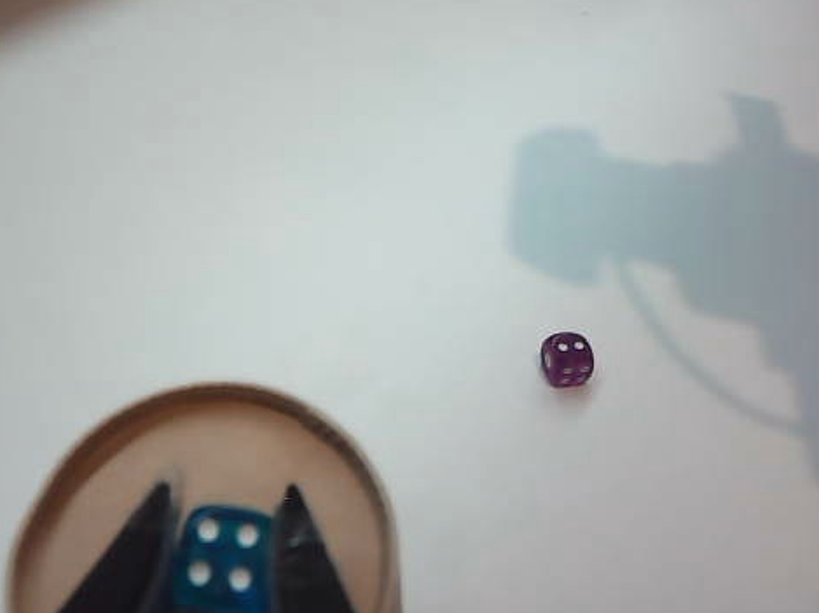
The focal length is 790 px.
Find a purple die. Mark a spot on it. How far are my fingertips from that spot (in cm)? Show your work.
Where the fingertips would meet: pixel (221, 519), depth ≈ 9.5 cm
Purple die: pixel (568, 362), depth ≈ 23.2 cm
Forward = object depth - fingertip depth = 23.2 - 9.5 = 13.7 cm
Right of the fingertips ≈ 8.8 cm
Down from the fingertips ≈ 0.9 cm
Total distance = sqrt(forward^2 + right^2 + down^2) = sqrt(13.7^2 + 8.8^2 + 0.9^2) = 16.3 cm
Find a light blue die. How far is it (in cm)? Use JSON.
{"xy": [219, 556], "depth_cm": 9.6}
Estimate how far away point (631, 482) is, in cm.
21.4
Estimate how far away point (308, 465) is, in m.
0.115
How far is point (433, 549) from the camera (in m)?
0.201
